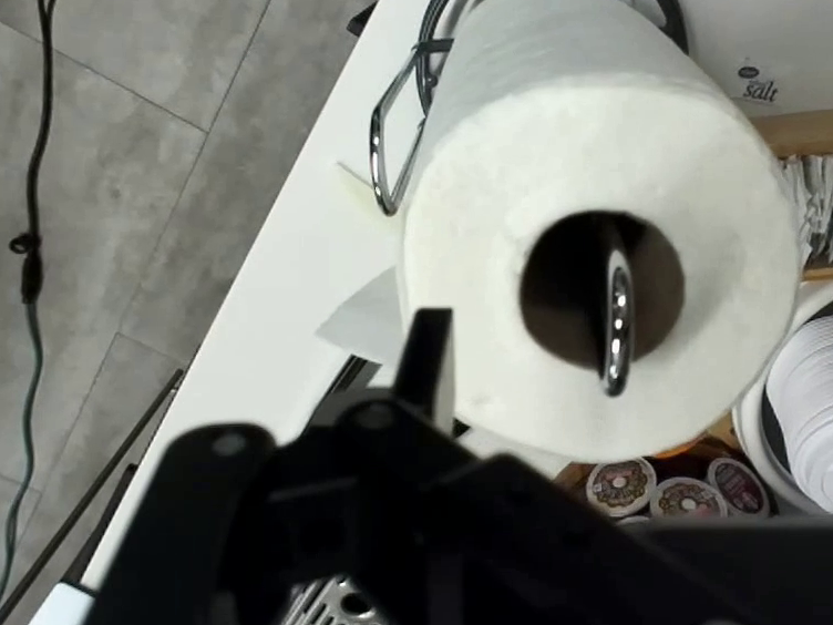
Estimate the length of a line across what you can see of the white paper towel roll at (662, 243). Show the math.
Physical size ≈ 10.2 cm
Endpoints: (414, 175), (797, 281)
Size in pixels = √((797 − 414)² + (281 − 175)²) = 397 px
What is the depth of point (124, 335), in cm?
156.9
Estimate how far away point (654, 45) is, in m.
0.231
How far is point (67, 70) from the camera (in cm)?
136.0
